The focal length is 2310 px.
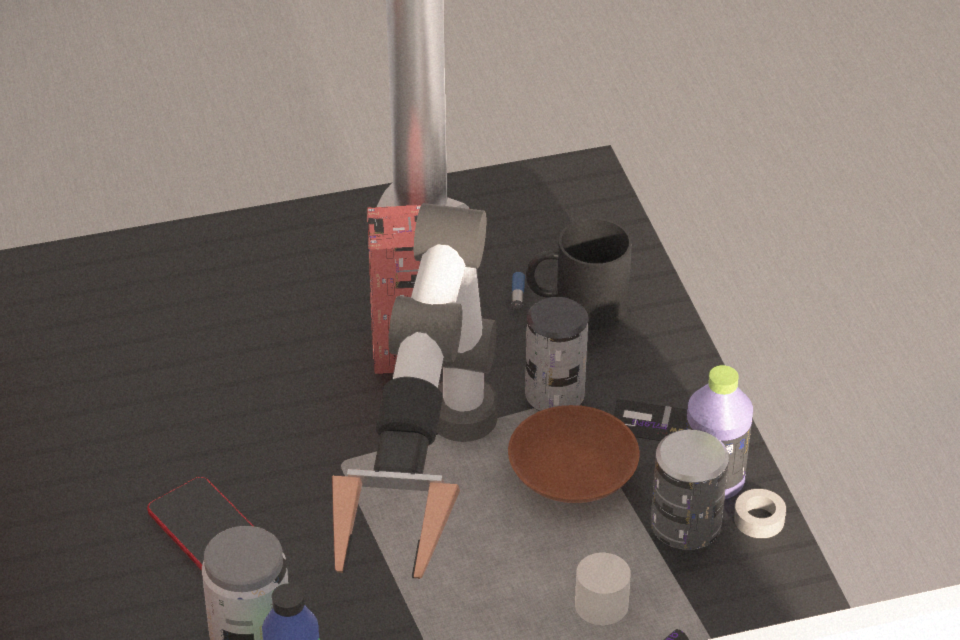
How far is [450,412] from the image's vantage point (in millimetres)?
2496

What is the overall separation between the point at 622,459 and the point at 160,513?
1.619 feet

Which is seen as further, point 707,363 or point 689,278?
point 689,278

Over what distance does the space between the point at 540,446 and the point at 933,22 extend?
228.3 centimetres

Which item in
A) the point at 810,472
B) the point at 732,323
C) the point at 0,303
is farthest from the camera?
the point at 732,323

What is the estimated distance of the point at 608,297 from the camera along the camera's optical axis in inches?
103.00

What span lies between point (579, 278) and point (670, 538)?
354 millimetres

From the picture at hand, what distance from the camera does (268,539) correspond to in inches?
88.46

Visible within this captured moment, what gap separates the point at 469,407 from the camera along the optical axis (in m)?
2.494

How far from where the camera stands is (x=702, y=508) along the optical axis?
2.353 metres

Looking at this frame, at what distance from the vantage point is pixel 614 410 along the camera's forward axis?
2.548 metres

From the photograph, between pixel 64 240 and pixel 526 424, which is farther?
pixel 64 240

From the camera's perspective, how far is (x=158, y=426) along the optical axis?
8.294 feet

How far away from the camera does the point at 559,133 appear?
423.8 centimetres

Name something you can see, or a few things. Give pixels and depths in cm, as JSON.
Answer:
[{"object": "cylinder", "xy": [602, 588], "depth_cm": 229.5}]

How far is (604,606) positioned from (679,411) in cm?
32.1

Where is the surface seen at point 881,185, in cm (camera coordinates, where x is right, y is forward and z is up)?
(71.8, 413.1, 24.1)

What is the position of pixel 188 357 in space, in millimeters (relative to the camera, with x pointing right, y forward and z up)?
(-329, 2609, -42)
